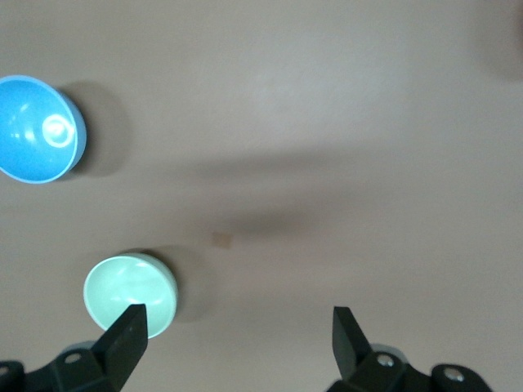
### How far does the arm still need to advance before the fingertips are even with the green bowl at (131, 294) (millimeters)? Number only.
320

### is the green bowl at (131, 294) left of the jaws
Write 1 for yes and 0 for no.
1

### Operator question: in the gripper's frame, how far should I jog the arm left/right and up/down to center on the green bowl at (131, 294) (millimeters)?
left 195, down 131

